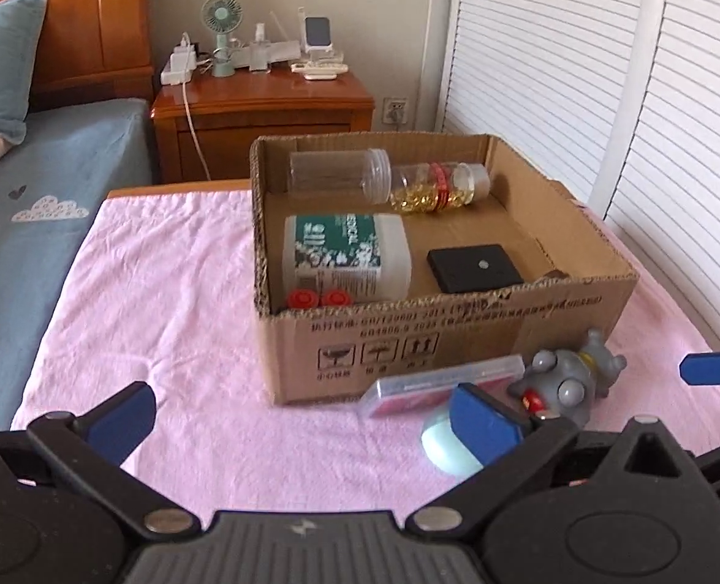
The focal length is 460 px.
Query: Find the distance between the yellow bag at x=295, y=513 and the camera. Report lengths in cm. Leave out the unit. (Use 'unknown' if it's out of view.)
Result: unknown
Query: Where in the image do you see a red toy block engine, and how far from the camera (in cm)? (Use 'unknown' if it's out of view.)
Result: unknown
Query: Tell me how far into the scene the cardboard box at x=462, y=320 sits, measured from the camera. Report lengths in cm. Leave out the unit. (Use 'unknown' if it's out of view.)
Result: 25.1
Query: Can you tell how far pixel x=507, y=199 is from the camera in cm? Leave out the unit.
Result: 44.4
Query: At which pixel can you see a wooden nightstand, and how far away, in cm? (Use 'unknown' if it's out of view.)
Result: x=260, y=111, 87.6 cm
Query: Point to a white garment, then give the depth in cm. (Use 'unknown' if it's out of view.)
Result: unknown
